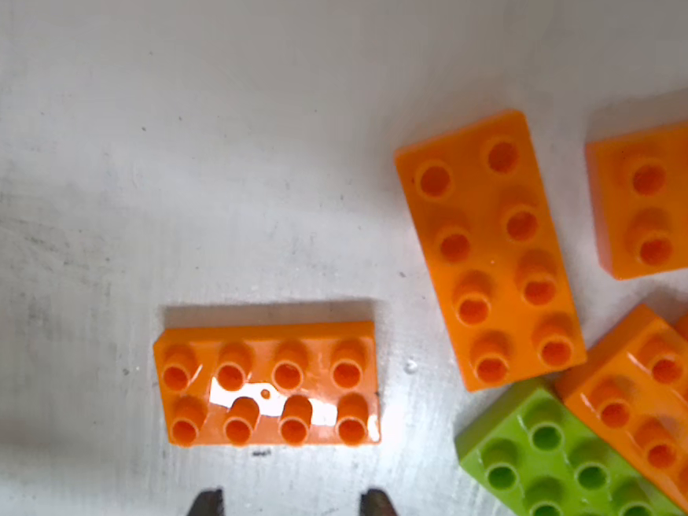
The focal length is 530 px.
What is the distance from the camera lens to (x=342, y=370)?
0.490 ft

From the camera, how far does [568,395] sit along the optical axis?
15.0 cm

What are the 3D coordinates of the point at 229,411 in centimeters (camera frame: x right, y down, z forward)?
(-3.4, 4.1, 15.1)

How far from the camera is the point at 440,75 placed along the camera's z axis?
14.0 centimetres

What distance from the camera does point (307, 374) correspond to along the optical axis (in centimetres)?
15.0

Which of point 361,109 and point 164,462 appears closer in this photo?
point 361,109

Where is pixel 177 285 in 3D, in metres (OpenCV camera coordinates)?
(-0.051, 0.008, 0.155)

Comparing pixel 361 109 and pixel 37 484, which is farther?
pixel 37 484

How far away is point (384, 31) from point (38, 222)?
0.113 meters

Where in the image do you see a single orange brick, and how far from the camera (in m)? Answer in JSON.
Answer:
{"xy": [266, 385], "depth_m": 0.151}

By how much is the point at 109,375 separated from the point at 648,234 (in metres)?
0.153

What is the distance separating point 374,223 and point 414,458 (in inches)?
2.79

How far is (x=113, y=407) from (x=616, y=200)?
15.4cm

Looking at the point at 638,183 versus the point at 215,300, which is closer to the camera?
the point at 638,183

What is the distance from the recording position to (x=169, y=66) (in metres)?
0.138

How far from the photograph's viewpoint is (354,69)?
5.47 inches

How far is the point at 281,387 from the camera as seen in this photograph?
0.484ft

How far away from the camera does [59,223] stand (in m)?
0.149
